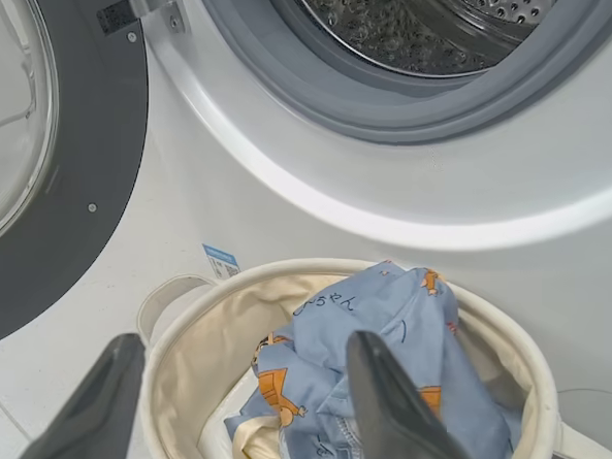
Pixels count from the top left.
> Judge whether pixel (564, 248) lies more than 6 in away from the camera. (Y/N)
Y
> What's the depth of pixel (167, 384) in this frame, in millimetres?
417 mm
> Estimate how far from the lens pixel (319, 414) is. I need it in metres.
0.325 m
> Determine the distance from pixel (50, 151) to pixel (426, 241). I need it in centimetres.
32.4 cm
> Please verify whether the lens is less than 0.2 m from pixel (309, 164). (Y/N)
N
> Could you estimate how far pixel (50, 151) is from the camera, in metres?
0.418 m
